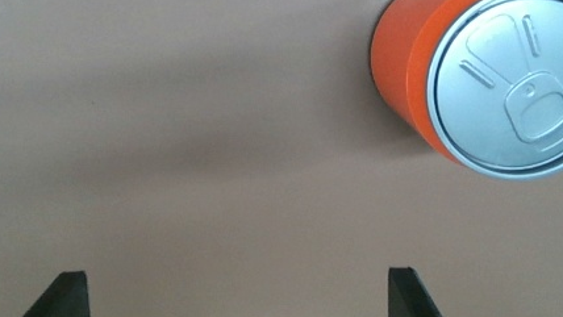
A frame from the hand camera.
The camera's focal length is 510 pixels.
(1) Teleop check — nudging the hand 11 centimeters forward, would it still be short of the can at x=501, y=66? Return a boolean.
Solution: True
(2) sideways move needed to align with the can at x=501, y=66?
Solution: Right: 20.2 centimeters.
